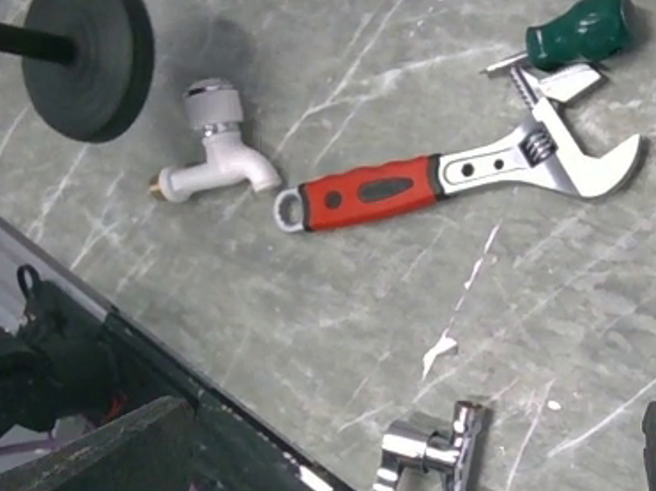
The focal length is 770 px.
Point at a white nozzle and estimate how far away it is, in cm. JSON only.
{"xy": [234, 163], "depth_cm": 53.5}
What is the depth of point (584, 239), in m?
0.454
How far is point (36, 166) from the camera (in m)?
0.659
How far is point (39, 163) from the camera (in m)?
0.657
